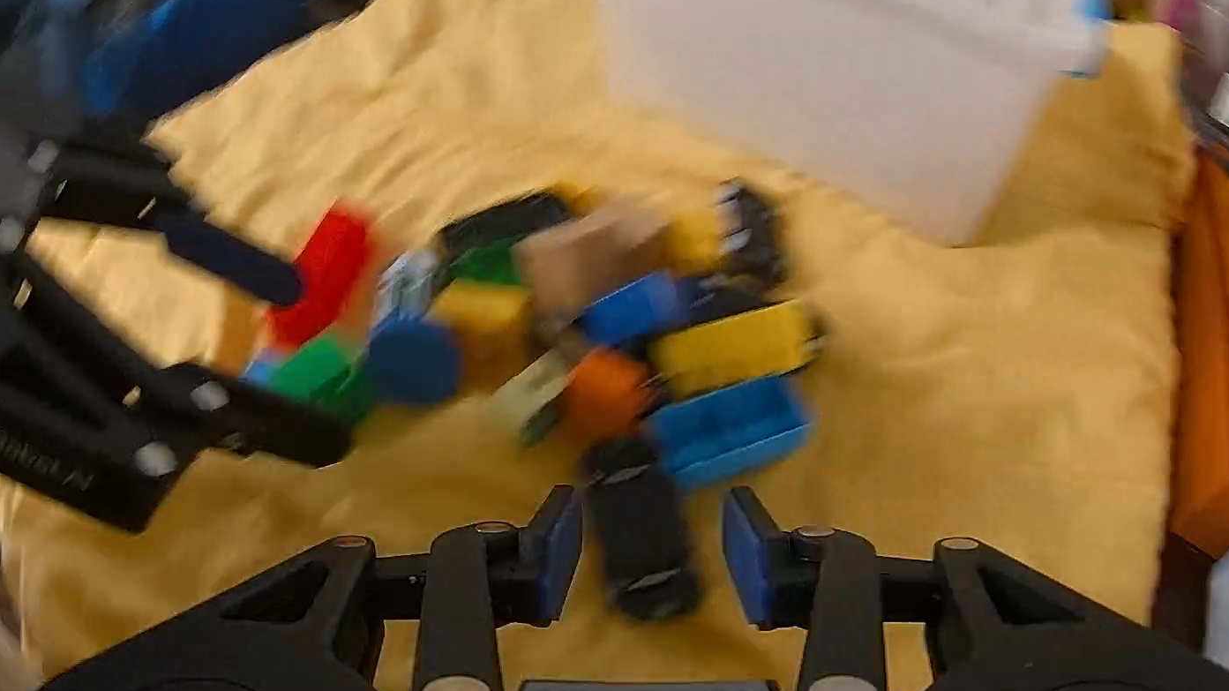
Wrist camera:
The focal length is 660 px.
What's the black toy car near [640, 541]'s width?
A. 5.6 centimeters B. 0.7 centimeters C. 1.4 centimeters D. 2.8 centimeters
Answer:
D
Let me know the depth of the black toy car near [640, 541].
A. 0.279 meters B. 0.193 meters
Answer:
B
